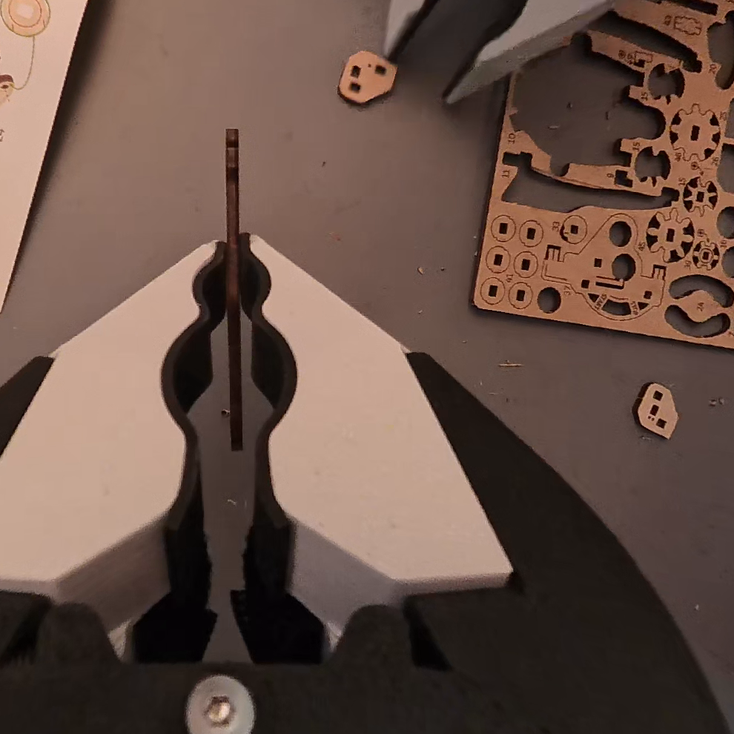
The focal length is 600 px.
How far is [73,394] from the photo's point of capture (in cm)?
8.1

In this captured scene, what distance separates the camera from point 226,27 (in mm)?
194

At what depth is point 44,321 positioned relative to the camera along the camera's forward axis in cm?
18.7

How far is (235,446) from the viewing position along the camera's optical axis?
0.531ft

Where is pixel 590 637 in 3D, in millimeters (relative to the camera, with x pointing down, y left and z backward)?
(26, -20, -69)

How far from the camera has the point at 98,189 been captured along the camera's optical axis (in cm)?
18.7

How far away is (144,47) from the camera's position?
0.185 m

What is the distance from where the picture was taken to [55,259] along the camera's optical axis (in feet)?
0.608

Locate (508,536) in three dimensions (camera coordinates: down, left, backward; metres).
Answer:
(0.018, -0.014, -0.076)

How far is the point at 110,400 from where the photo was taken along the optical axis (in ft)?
0.268

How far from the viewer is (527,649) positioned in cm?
6.6

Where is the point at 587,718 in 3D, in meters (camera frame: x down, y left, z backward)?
(0.030, -0.018, -0.063)
